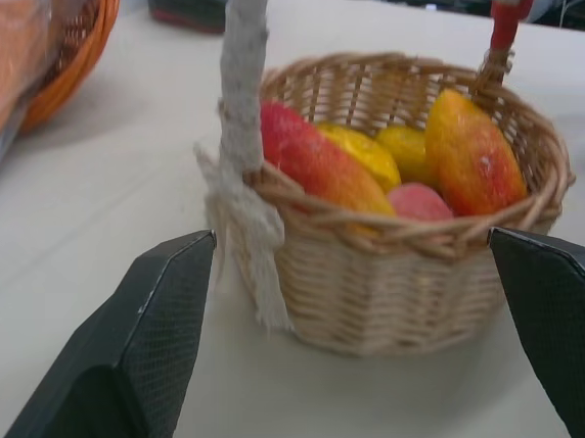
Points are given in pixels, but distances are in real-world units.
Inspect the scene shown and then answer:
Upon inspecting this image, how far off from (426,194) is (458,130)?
4.0 cm

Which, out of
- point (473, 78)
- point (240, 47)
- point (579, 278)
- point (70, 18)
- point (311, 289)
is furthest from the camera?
point (70, 18)

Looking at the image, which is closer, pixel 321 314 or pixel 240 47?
pixel 240 47

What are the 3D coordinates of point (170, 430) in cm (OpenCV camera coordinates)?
(-2.2, 3.7, 7.2)

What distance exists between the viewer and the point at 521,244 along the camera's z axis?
0.086 m

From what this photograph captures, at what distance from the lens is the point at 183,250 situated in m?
0.081

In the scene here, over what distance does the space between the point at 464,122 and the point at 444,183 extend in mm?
36

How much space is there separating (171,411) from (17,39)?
399mm

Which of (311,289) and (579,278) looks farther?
(311,289)

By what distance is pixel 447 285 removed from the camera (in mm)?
152

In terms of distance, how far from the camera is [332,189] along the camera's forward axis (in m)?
0.185

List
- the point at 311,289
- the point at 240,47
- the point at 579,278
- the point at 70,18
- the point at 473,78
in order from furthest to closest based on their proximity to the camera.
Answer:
the point at 70,18, the point at 473,78, the point at 311,289, the point at 240,47, the point at 579,278

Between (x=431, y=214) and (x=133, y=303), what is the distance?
170 mm

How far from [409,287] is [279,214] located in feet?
0.187

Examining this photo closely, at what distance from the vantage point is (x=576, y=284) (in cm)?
6.8

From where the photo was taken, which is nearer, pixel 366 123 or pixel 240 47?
pixel 240 47

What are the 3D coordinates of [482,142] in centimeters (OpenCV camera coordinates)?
(10.0, -4.1, 20.9)

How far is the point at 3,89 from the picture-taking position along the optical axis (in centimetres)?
33.3

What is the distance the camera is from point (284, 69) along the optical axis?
25.2 centimetres

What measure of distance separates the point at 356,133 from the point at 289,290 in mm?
146

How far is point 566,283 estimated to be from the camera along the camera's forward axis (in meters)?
0.070

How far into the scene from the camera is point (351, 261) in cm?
14.9

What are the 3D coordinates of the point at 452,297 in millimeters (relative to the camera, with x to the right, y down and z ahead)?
(64, 32, 160)
